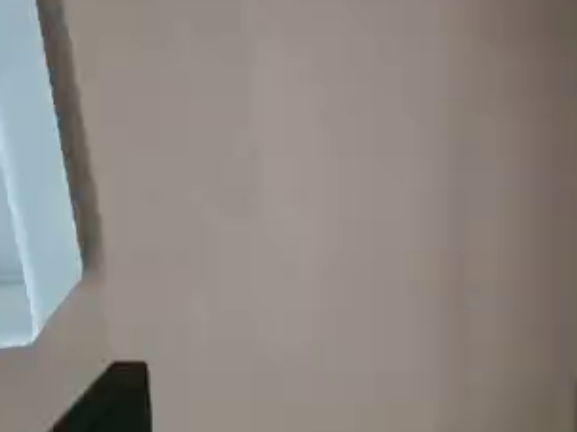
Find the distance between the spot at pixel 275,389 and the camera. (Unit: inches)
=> Approx. 27.4 inches
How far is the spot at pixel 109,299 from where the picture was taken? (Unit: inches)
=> Approx. 27.3 inches
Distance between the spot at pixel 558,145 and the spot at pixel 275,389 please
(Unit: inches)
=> Approx. 13.1 inches
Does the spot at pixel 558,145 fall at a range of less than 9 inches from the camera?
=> No
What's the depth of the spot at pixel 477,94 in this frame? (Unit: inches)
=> Approx. 23.0 inches
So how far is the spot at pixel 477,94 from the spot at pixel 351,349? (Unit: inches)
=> Approx. 10.0 inches
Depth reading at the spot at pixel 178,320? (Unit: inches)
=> Approx. 27.2 inches
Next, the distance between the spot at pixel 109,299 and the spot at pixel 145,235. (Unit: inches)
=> Approx. 2.8 inches
